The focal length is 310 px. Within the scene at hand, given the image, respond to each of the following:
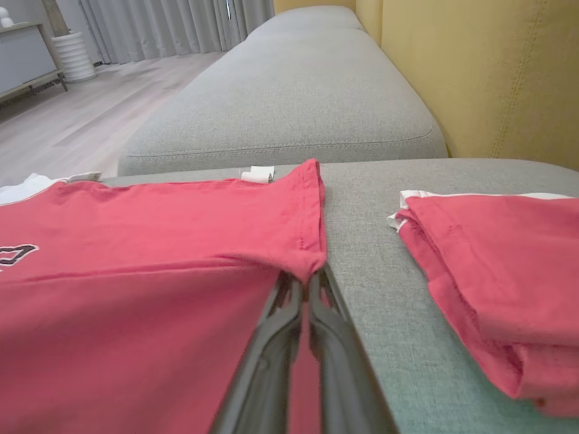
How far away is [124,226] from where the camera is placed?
0.254 meters

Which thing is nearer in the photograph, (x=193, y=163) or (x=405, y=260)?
(x=405, y=260)

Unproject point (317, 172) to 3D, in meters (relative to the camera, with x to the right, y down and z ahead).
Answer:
(0.025, -0.038, 0.273)

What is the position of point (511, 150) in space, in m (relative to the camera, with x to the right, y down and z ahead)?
(0.300, -0.090, 0.417)

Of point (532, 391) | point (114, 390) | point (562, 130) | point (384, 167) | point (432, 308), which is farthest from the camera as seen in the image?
point (562, 130)

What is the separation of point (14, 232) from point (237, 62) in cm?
73.5

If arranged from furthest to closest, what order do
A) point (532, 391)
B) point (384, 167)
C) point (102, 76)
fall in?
point (102, 76) → point (384, 167) → point (532, 391)

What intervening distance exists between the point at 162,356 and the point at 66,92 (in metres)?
3.171

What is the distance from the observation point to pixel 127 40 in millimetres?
3384

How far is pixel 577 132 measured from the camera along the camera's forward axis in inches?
14.89

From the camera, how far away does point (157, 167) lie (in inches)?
19.94

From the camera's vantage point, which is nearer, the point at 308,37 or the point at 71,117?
the point at 308,37

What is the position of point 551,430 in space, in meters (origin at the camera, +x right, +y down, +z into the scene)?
(0.109, 0.088, 0.115)

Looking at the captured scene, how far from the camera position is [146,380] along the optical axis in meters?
0.142

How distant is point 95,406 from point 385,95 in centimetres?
58.4

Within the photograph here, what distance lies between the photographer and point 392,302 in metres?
0.173

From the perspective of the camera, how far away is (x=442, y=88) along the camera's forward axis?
0.559 metres

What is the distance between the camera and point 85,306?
0.545 ft

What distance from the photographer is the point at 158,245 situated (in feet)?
0.739

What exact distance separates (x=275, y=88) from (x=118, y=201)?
0.406 m

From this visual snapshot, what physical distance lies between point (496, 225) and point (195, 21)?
376.4 cm

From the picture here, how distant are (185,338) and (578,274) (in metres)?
0.186

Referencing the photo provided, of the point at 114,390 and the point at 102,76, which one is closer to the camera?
the point at 114,390
